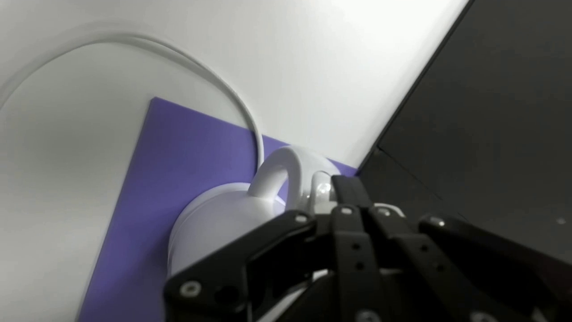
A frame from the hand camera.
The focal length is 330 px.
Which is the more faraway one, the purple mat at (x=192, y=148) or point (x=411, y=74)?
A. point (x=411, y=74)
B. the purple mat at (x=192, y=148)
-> A.
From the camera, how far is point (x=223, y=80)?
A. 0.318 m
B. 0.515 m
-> A.
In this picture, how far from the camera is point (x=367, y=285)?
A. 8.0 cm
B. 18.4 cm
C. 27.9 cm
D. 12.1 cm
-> A.
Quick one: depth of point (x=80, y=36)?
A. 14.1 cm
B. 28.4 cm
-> B.
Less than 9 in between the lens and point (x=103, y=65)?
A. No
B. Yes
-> A.
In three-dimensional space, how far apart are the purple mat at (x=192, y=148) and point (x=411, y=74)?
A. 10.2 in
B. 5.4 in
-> A.
